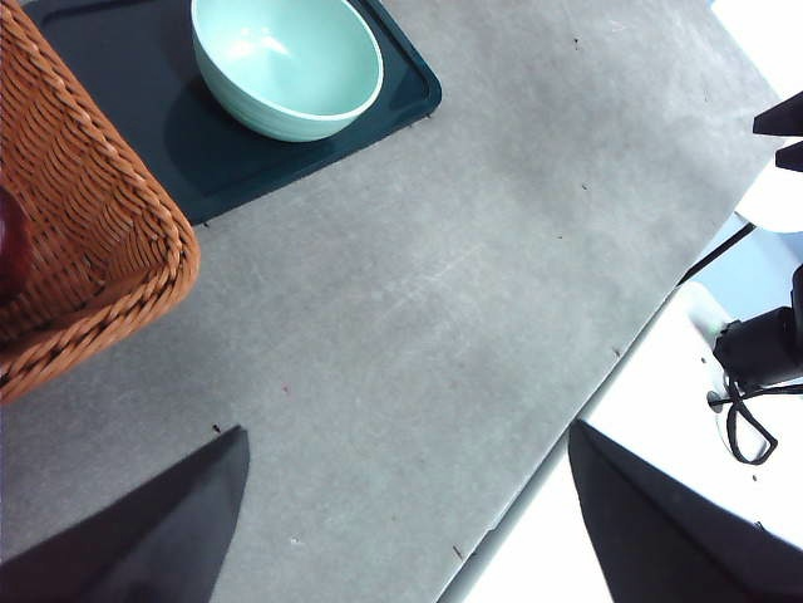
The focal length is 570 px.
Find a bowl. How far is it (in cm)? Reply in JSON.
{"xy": [294, 68], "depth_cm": 41.5}
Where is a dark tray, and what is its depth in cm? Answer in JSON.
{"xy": [127, 49], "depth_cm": 36.3}
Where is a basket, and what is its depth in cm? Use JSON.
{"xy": [116, 245], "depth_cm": 28.6}
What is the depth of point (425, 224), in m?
0.429
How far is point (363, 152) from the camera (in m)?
0.428
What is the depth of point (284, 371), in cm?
33.5
